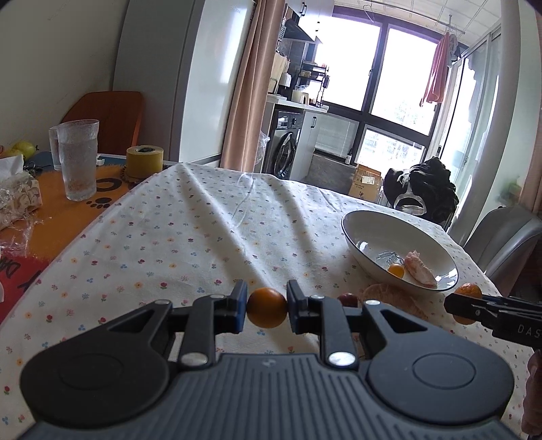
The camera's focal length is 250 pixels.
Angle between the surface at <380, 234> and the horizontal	28°
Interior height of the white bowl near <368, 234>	1.3 inches
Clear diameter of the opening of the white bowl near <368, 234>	7.7 inches
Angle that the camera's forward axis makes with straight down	63°
